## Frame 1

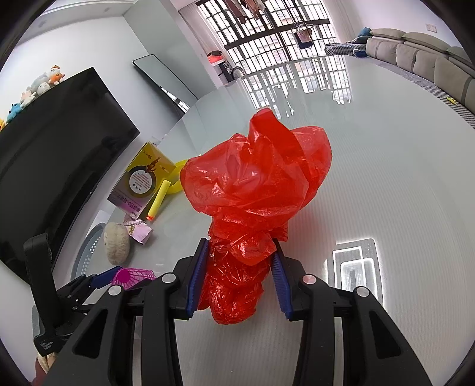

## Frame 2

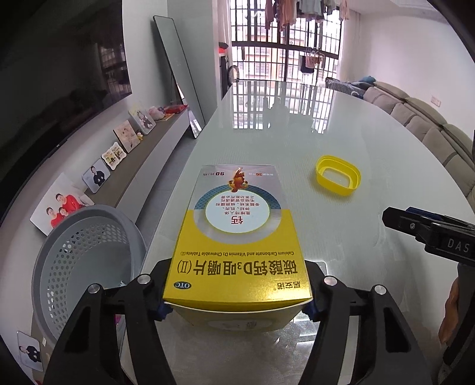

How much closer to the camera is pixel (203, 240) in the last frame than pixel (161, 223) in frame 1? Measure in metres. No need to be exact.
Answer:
0.17 m
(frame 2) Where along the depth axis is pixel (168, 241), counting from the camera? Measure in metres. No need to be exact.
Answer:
0.18 m
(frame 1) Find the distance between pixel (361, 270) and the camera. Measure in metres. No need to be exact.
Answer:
0.11 m
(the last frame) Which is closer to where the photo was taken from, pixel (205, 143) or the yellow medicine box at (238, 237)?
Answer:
the yellow medicine box at (238, 237)
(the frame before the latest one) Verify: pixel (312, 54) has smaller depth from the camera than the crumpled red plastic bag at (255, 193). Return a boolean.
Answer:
false
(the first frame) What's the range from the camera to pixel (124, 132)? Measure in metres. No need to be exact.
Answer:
1.17 m
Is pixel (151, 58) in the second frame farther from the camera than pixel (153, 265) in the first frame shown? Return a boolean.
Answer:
true
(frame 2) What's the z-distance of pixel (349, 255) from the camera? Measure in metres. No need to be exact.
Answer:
0.16 m
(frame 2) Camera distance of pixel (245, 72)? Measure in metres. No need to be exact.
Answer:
3.08 m
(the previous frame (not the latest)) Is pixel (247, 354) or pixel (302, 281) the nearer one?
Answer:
pixel (302, 281)
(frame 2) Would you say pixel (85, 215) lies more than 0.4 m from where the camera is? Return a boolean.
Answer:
false
